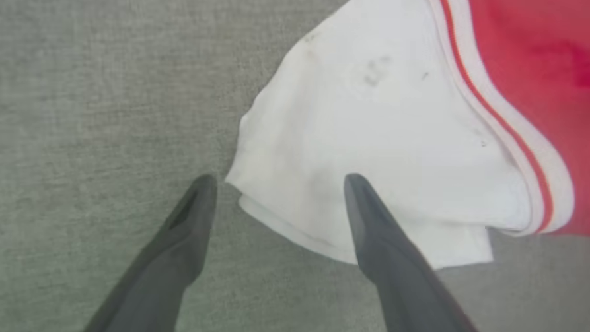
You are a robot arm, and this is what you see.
the spot at column 313, row 99 depth (cm)	12.9
the spot at column 456, row 153 depth estimate (cm)	14.5
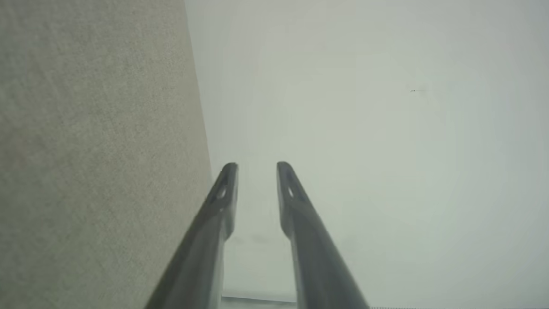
the spot at column 136, row 84 depth (cm)	19.6
the spot at column 206, row 63 depth estimate (cm)	54.7
